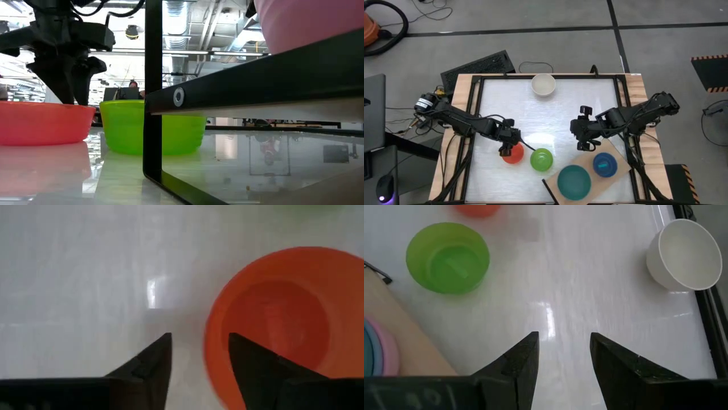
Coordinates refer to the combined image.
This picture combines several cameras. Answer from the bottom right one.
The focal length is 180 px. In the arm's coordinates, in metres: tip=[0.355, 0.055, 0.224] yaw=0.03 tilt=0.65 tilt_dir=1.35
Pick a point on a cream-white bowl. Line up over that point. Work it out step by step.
Cream-white bowl: pixel (683, 253)
Spot straight below the gripper: (530, 351)
Offset right in the image ≈ 0.339 m
Offset up in the image ≈ 0.217 m
Image right, in the arm's axes = (cos(yaw), sin(yaw)) = (cos(0.03), sin(0.03)) = (1.000, 0.030)
Image up, in the arm's axes = (-sin(yaw), cos(yaw)) = (-0.030, 1.000)
Move = offset right * image right + offset up * image up = 0.339 * (1.000, 0.030) + 0.217 * (-0.030, 1.000) = (0.332, 0.227) m
New position = tip + move = (0.355, 0.055) + (0.332, 0.227) = (0.687, 0.282) m
Length of the move = sqrt(0.332^2 + 0.227^2) = 0.402 m
Lined up before the move (within 0.02 m)? 0.402 >= 0.02, so no
